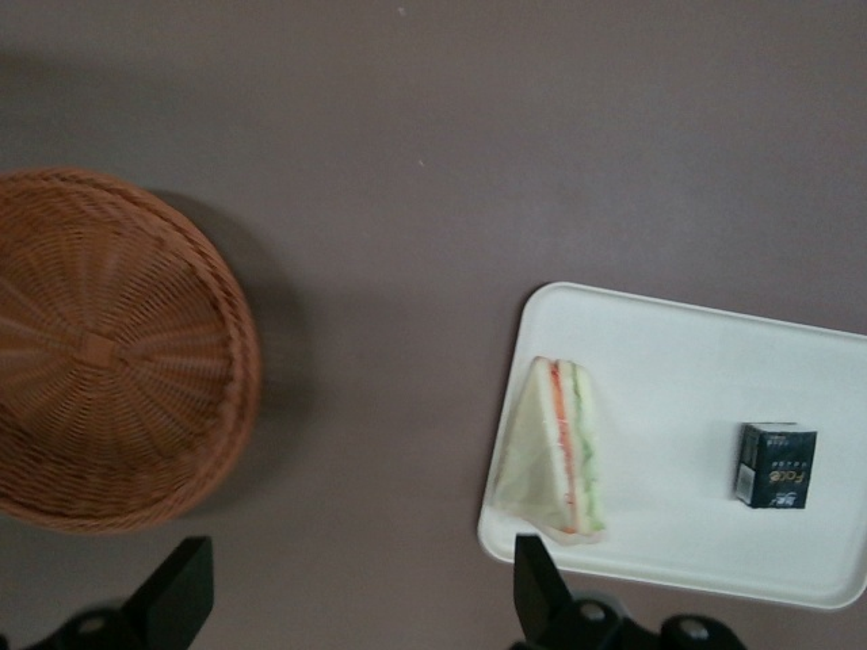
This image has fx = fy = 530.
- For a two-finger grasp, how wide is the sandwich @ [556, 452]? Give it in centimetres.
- approx. 8.1 cm
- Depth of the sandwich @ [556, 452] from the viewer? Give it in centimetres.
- approx. 45.7 cm
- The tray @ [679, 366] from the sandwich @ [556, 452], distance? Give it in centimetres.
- approx. 13.7 cm
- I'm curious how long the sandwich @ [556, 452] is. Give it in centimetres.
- approx. 16.5 cm
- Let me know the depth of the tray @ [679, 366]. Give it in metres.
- approx. 0.471 m
